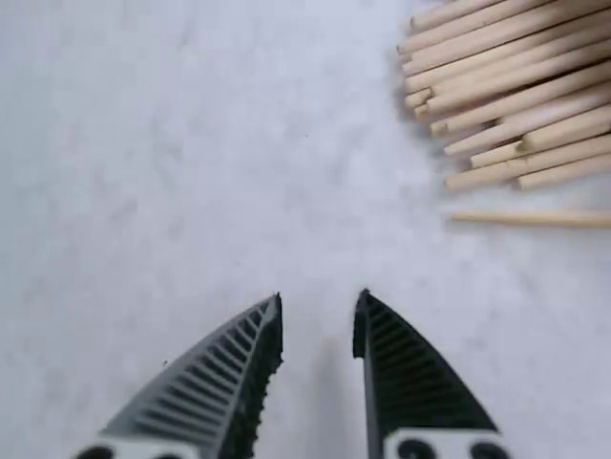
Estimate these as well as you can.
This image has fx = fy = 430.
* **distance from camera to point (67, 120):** 7.2 inches
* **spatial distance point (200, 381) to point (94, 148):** 4.9 inches
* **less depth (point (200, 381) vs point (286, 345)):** point (200, 381)
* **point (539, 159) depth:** 5.2 inches
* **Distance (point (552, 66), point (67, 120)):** 7.3 inches
